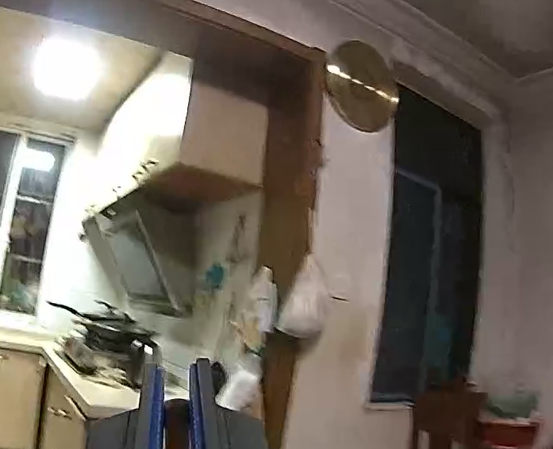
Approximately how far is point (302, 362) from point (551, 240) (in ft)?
4.873

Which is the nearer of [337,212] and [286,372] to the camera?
[286,372]

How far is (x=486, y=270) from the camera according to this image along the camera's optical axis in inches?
91.79

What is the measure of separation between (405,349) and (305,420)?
24.40 inches

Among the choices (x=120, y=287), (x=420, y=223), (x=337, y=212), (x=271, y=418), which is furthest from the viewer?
(x=120, y=287)

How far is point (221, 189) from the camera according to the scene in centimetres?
196.5

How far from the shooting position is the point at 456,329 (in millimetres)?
2218

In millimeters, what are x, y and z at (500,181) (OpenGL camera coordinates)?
(1204, 234, -2407)

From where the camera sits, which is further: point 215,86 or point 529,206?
point 529,206

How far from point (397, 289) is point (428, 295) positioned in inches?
9.55

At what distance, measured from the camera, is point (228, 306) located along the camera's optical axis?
1942 millimetres

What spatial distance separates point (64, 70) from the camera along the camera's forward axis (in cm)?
243.8

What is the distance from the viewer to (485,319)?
2275mm

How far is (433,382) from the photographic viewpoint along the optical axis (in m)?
2.083

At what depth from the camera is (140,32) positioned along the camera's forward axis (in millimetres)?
1575

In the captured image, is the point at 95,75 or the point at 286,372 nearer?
the point at 286,372

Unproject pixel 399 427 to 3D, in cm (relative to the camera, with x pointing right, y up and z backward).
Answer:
(52.1, -79.2, -179.7)

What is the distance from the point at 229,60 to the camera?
1759 millimetres

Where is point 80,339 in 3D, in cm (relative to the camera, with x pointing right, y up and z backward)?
(-98.9, -59.4, -230.3)

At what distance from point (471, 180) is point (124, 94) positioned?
2007mm

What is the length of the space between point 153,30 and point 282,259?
2.974ft

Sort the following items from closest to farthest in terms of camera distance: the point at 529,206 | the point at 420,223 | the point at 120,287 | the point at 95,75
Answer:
the point at 420,223 → the point at 529,206 → the point at 95,75 → the point at 120,287

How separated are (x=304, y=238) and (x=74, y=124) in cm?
235.1
